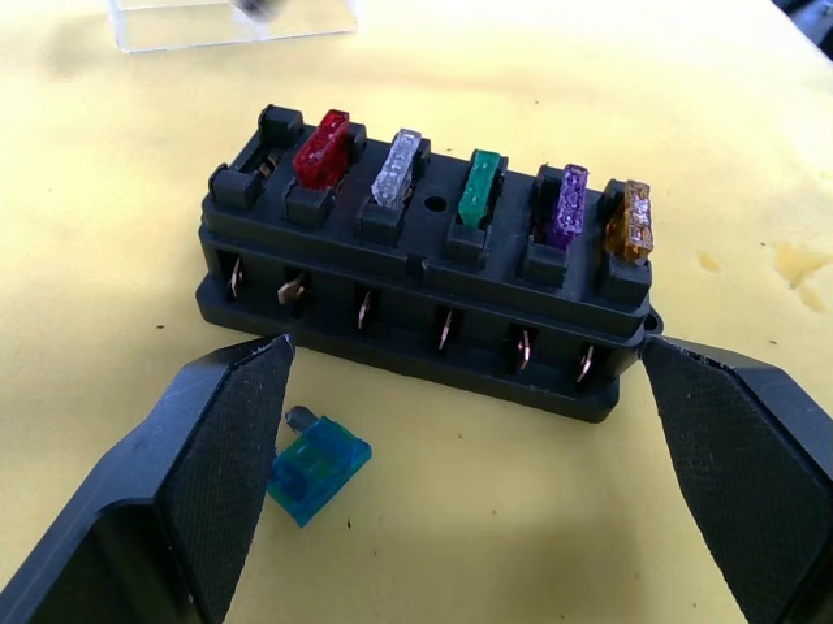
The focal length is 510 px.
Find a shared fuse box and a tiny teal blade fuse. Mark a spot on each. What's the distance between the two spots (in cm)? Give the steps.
Shared fuse box: pixel (478, 276), depth ≈ 10.1 cm
Tiny teal blade fuse: pixel (319, 462), depth ≈ 9.9 cm
Difference across the image ≈ 4.8 cm
Depth difference = 10.1 − 9.9 = 0.2 cm
Total distance = √(difference across the image² + depth difference²) = √(4.8² + 0.2²) = 4.8 cm
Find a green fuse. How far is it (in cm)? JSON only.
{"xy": [473, 208], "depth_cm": 10.2}
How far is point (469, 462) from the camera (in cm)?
10.8
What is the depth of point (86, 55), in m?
0.181
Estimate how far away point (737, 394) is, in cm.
7.2
